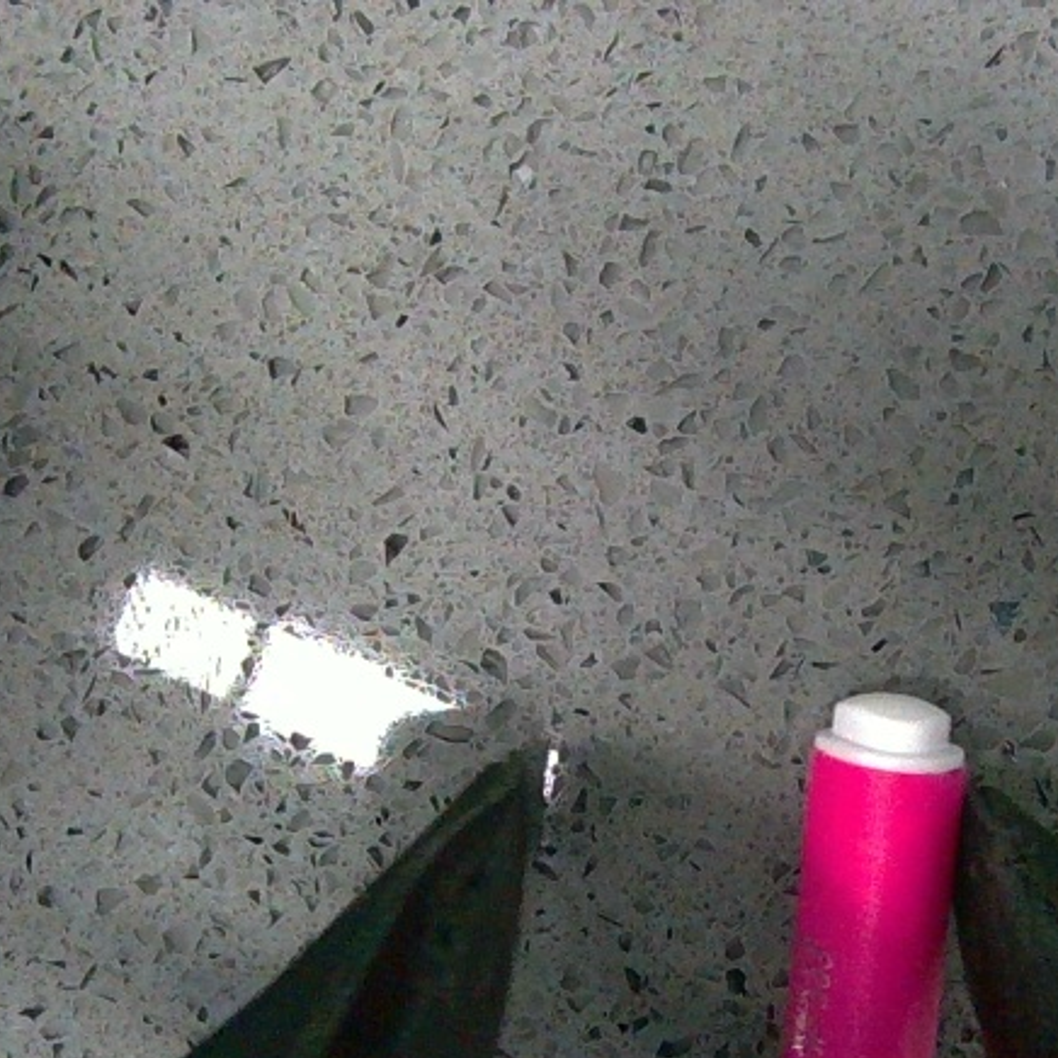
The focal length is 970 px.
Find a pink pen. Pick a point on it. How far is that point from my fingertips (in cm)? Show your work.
Where the fingertips would meet: pixel (743, 810), depth ≈ 10.0 cm
Pink pen: pixel (886, 789), depth ≈ 8.8 cm
Ahead = object depth − fingertip depth = 8.8 − 10.0 = -1.2 cm
Right of the fingertips ≈ 1.2 cm
Down from the fingertips ≈ -0.5 cm
Straight-line distance = √(ahead² + right² + down²) = √((-1.2)² + 1.2² + (-0.5)²) = 1.8 cm
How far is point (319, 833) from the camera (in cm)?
9.5
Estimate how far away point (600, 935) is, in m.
0.097
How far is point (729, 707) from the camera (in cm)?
9.8
